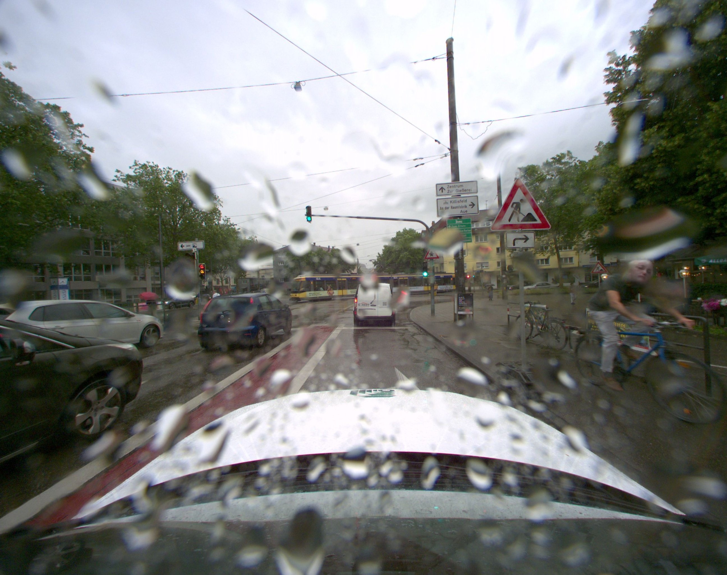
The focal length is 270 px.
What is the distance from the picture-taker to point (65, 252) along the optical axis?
34.2 metres

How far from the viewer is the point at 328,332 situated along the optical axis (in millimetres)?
9415

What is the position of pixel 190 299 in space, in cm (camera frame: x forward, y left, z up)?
(684, 449, -35)

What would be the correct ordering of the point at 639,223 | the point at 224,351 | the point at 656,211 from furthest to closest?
the point at 639,223 > the point at 656,211 > the point at 224,351

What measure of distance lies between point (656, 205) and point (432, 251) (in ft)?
39.4

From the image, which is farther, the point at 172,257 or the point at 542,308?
the point at 172,257

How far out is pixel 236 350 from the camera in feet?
22.4

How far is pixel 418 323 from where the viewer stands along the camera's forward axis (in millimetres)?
11385

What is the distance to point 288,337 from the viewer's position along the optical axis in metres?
8.67

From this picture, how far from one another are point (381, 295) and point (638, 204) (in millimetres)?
15716

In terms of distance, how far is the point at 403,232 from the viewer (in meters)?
12.2

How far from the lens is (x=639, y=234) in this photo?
1533 centimetres

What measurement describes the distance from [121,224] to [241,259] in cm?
3776

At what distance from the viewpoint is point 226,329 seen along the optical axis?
679 centimetres

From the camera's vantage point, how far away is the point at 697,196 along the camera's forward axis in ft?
39.7

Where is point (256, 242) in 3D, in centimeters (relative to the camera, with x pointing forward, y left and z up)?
(7928, 3261, 1237)

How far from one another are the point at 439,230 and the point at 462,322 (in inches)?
159

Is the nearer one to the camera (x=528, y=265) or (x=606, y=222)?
(x=606, y=222)

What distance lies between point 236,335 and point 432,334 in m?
5.68

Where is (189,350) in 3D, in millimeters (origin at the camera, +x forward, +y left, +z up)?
(6711, 4418, -1576)

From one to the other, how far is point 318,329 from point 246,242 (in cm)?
7113

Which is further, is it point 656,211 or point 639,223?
point 639,223

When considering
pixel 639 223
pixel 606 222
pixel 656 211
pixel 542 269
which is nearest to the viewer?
pixel 656 211
